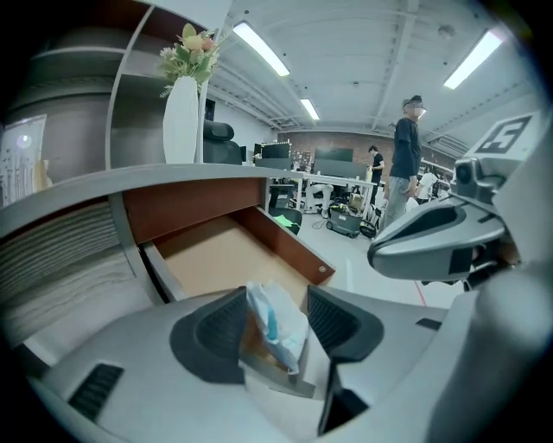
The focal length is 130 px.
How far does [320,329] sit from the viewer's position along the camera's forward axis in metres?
0.069

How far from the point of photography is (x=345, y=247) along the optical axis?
1463 mm

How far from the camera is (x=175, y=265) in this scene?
14.2cm

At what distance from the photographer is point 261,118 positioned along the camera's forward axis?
376.7 cm

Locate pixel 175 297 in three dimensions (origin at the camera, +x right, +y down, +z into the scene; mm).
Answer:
(-80, 61, 80)

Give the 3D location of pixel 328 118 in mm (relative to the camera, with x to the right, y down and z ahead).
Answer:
(1762, -3434, 3489)

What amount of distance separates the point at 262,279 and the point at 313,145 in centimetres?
526.6

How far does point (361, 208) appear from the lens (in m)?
1.761

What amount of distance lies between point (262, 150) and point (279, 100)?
6.650 ft

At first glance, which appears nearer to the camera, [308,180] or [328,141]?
[308,180]

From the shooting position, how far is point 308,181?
99.63 inches

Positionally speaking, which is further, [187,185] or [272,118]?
[272,118]

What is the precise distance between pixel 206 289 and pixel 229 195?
0.422 feet

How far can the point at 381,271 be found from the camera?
0.086 metres

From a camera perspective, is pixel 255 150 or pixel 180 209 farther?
pixel 255 150

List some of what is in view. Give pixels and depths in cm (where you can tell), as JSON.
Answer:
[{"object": "person", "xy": [406, 165]}, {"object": "bare drawer", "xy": [217, 252], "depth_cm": 19.2}]

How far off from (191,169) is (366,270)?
1463 millimetres

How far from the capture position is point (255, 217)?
0.805 feet
